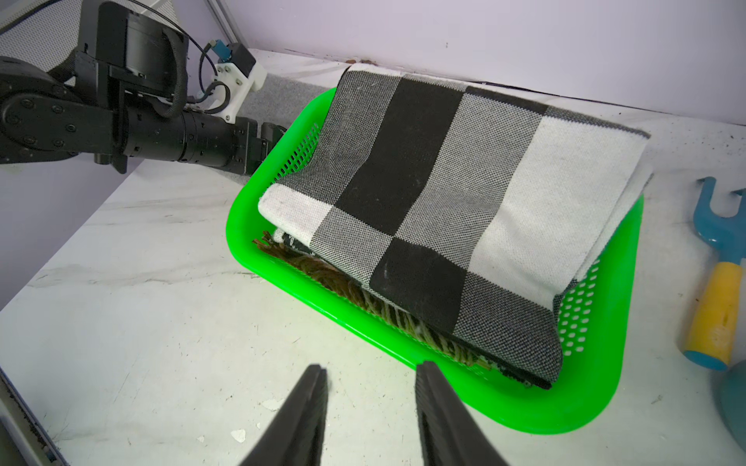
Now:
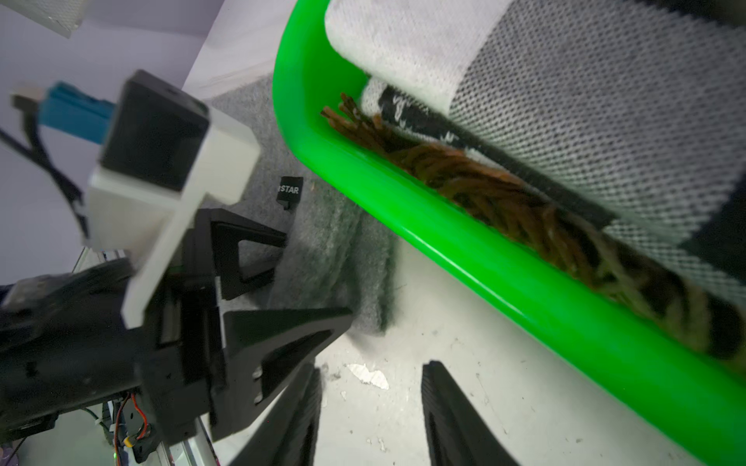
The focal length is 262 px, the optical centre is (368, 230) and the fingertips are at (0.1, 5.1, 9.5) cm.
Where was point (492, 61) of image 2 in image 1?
[322, 231]
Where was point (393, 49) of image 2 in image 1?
[288, 222]
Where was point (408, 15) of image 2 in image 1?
[294, 210]
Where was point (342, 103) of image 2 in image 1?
[263, 236]
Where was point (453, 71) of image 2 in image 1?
[310, 233]
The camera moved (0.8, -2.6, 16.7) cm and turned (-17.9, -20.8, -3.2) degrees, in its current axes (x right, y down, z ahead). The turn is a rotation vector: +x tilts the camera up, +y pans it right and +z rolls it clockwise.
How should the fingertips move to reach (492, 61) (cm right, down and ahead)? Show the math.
Same point in image 1: (322, 231)
Lens distortion: small, but non-square pixels can throw off triangulation
Depth by eye ~ 9.7 cm
Right of the camera ~ 4.6 cm
Down from the camera ~ -5.9 cm
Offset = (right, down, depth) - fingertips = (4.6, -5.9, 9.7) - (0.1, 5.1, 9.5) = (4.5, -11.0, 0.2) cm
Would closing now pinch that exact spot? no
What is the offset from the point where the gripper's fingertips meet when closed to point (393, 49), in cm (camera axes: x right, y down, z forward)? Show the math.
Same point in image 1: (288, 222)
Lens distortion: small, but non-square pixels can throw off triangulation
Depth by eye ~ 11.9 cm
Right of the camera ~ 1.1 cm
Down from the camera ~ -7.7 cm
Offset = (right, down, depth) - fingertips = (1.1, -7.7, 11.9) - (0.1, 5.1, 9.5) = (1.0, -12.8, 2.4) cm
Would closing now pinch that exact spot? no
